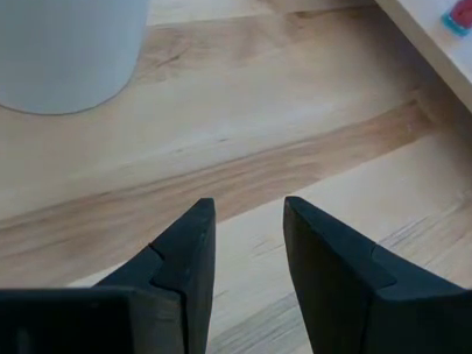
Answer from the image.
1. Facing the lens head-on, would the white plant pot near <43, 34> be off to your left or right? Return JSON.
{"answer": "right"}
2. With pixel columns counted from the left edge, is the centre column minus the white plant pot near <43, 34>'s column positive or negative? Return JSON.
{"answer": "positive"}
